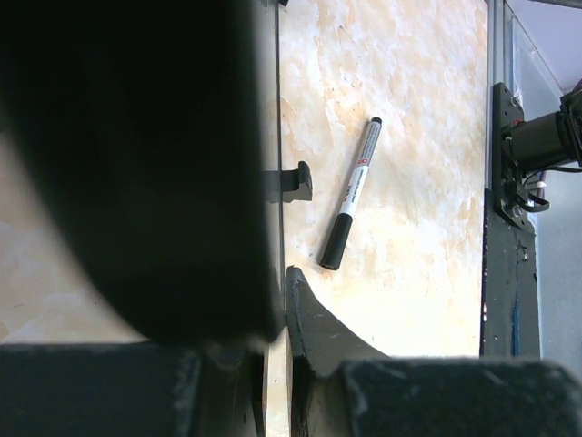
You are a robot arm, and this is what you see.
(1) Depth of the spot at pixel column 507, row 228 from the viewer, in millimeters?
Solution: approximately 462 mm
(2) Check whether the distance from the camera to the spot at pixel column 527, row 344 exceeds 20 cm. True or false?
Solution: true
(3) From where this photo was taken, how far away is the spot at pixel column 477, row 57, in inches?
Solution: approximately 20.4 in
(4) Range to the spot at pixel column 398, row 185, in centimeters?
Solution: approximately 33.7 cm
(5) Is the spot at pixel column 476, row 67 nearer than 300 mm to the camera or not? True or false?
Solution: false
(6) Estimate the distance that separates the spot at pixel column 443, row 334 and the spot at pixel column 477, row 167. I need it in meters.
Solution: approximately 0.208 m
